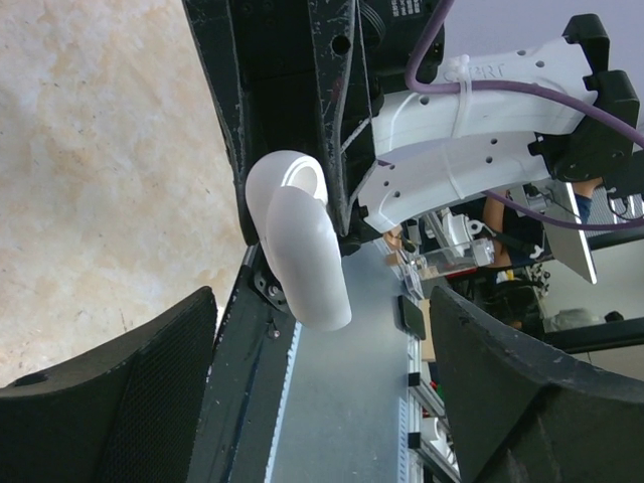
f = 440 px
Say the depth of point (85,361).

approximately 8.6 centimeters

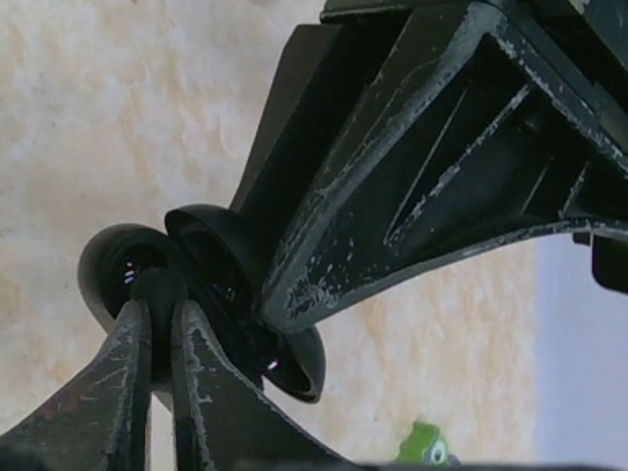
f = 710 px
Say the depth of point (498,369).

approximately 64.4 centimeters

